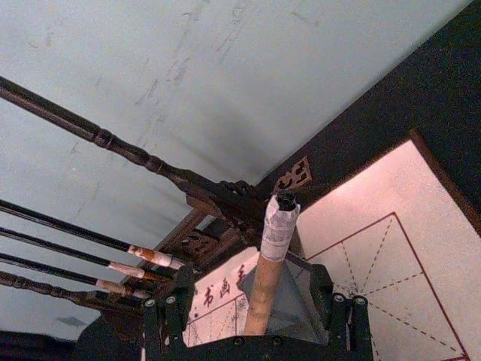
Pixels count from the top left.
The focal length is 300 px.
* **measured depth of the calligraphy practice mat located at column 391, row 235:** 22.3 cm
